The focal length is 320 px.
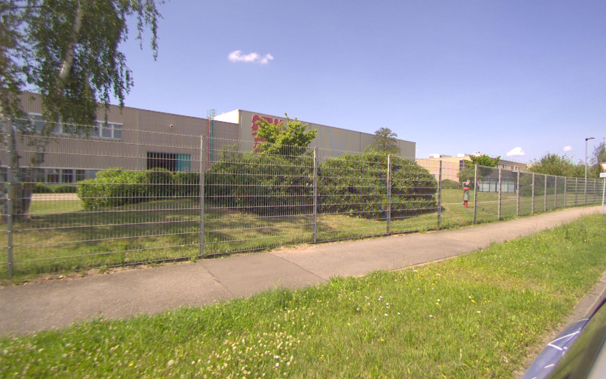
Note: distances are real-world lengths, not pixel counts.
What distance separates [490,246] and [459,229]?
2.64 meters

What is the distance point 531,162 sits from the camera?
41461 mm

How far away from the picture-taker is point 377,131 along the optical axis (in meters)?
71.1

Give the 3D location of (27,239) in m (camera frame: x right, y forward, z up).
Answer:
(-4.80, 5.57, -0.84)

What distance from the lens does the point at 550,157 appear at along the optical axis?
3950 centimetres

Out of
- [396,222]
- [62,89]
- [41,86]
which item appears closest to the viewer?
[41,86]

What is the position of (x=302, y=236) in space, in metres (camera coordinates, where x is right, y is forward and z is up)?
(-0.01, 7.40, -1.04)

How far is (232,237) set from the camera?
6.95 meters

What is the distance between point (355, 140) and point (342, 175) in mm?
59520

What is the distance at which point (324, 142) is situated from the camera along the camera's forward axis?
6265cm

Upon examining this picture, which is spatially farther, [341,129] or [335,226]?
[341,129]

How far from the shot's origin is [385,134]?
68.7 metres

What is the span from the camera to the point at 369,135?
236 feet

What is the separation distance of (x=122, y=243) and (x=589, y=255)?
909 cm

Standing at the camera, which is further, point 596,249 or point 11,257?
point 596,249

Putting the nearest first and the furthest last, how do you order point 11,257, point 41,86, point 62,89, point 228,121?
point 11,257
point 41,86
point 62,89
point 228,121

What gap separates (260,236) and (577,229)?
910 cm

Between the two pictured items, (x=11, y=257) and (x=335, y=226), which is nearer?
(x=11, y=257)

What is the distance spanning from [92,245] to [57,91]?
3.21 meters

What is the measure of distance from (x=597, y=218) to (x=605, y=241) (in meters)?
7.27

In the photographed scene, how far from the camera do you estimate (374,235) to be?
8257 millimetres

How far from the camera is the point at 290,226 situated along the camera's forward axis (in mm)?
8263

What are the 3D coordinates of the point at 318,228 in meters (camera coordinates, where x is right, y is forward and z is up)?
(0.42, 8.54, -0.99)
